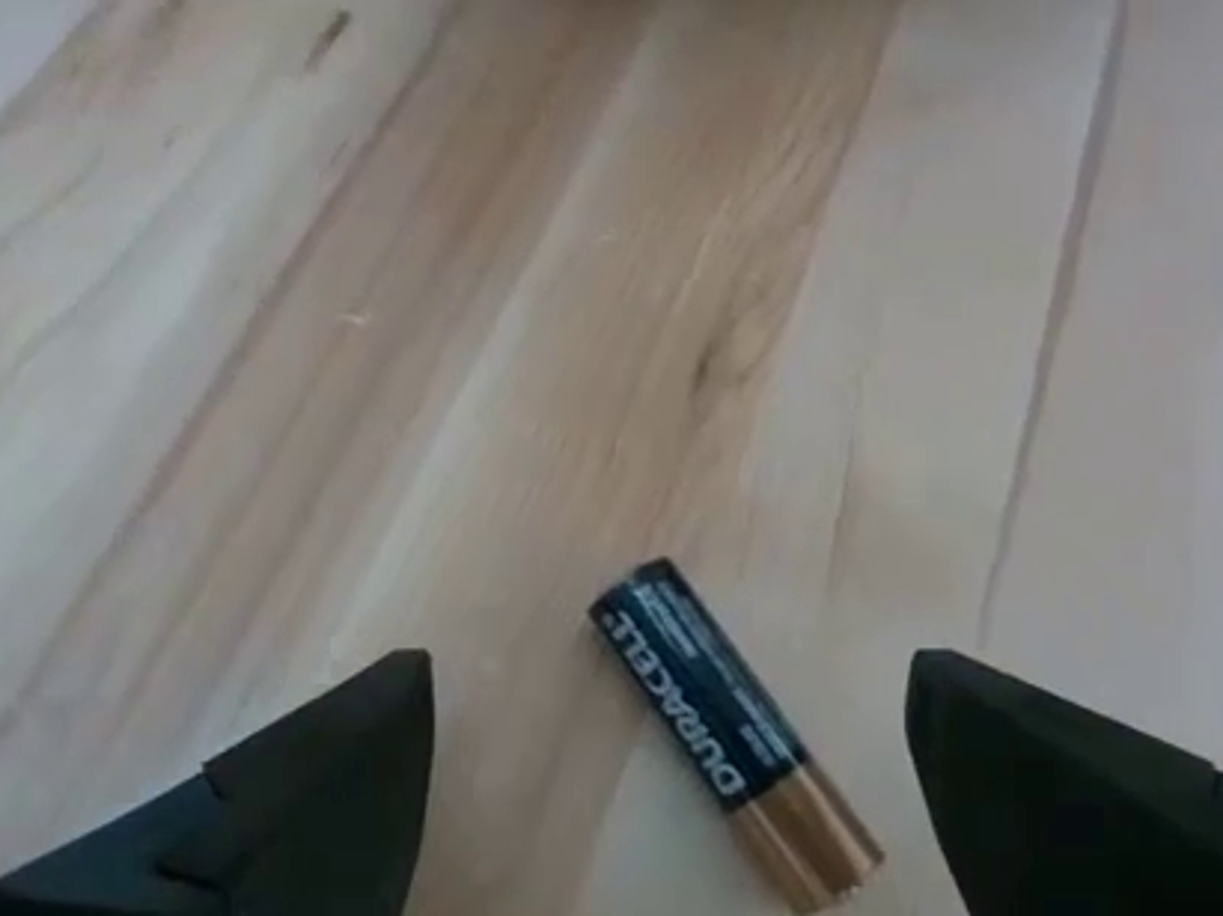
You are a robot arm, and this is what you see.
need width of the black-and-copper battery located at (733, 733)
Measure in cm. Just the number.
1.3
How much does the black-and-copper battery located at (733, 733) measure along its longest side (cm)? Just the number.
4.8
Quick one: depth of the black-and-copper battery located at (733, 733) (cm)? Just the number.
12.2
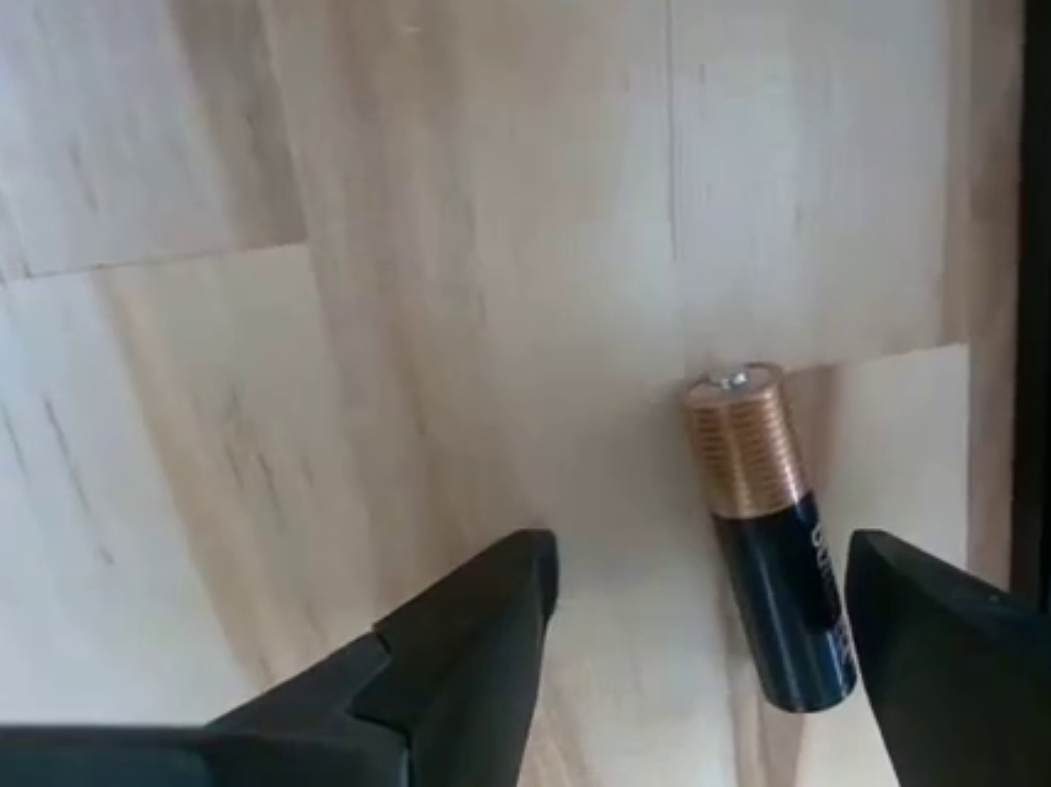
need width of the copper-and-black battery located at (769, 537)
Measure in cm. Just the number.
1.3
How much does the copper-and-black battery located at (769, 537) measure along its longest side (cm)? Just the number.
4.9
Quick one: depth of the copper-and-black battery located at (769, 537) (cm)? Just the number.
10.3
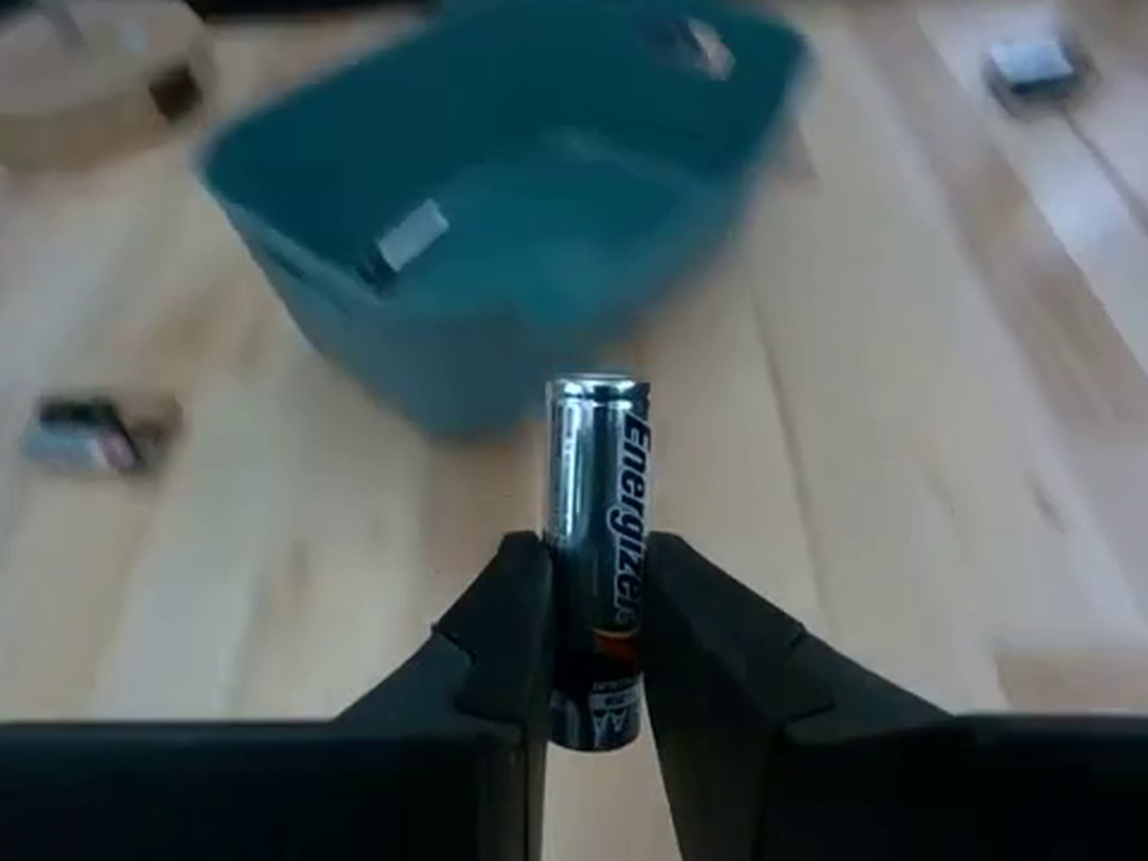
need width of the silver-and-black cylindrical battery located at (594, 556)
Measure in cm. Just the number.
1.0
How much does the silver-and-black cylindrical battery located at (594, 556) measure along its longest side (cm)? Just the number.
4.5
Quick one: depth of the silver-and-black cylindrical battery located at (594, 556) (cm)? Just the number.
9.3
